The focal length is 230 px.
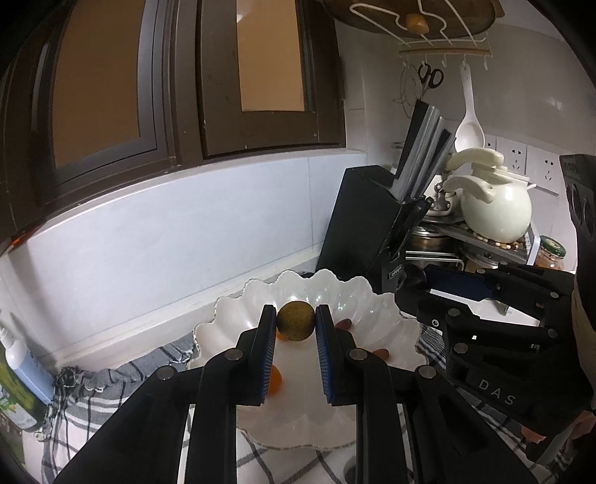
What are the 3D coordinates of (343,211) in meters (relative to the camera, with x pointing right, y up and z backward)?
(0.076, 0.065, -0.352)

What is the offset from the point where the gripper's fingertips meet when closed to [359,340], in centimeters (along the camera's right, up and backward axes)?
(9.3, -9.3, -17.7)

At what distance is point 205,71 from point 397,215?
1.275 ft

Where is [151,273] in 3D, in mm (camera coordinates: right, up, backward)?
(-216, -30, -294)

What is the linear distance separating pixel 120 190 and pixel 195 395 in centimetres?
32.6

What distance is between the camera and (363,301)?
0.33 metres

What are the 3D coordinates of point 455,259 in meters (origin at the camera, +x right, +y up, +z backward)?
(0.321, -0.012, -0.378)

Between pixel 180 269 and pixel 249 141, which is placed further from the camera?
pixel 249 141

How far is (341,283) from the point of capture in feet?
1.18

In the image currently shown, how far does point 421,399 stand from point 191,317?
14.28 inches

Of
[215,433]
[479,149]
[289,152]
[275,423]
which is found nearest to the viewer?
[215,433]

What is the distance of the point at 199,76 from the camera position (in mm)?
280

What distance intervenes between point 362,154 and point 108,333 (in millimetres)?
630

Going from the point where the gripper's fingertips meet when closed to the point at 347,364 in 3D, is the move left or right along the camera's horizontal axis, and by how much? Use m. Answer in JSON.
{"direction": "right", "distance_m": 0.019}

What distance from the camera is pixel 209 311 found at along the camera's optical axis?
35.9 cm

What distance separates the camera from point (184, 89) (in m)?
0.28

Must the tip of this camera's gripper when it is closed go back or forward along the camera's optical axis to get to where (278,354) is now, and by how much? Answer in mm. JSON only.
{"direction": "forward", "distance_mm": 171}

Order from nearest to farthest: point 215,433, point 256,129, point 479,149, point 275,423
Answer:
point 215,433
point 275,423
point 479,149
point 256,129

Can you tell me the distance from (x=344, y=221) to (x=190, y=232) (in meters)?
0.24

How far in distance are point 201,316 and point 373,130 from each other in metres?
0.55

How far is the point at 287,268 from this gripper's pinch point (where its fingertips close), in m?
0.31

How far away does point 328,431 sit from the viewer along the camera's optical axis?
175 millimetres

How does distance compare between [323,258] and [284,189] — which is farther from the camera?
[323,258]

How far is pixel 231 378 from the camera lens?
64mm

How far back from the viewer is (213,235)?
1.119ft

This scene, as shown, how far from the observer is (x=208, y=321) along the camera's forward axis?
0.36m

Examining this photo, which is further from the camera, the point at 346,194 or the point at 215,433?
the point at 346,194
